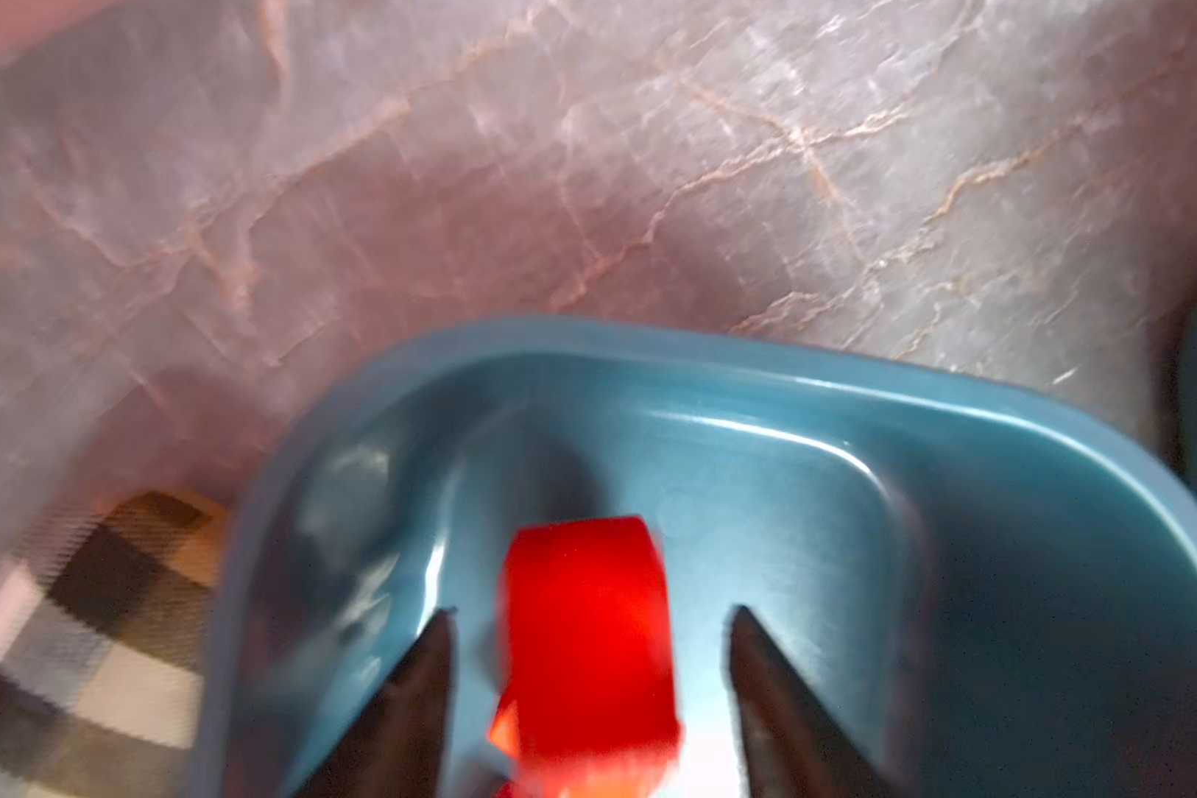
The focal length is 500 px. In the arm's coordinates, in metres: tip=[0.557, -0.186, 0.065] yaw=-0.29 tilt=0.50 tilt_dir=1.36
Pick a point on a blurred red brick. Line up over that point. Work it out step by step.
Blurred red brick: at (586, 642)
Going straight down, the gripper lands at: (588, 620)
Gap right in the picture ≈ 0.000 m
Gap up in the picture ≈ -0.003 m
Picture right, in the arm's axes = (cos(yaw), sin(yaw)) = (cos(-0.29), sin(-0.29)) = (0.958, -0.286)
Picture up, in the arm's axes = (-sin(yaw), cos(yaw)) = (0.286, 0.958)
Move = gap right × picture right + gap up × picture up = 0.000 × (0.958, -0.286) + (-0.003) × (0.286, 0.958) = (-0.001, -0.003) m
New position = tip + move = (0.557, -0.186) + (-0.001, -0.003) = (0.556, -0.189) m
Length of the move = √((-0.001)² + (-0.003)²) = 0.003 m
Lined up before moving (within 0.02 m)? 0.003 < 0.02, so yes
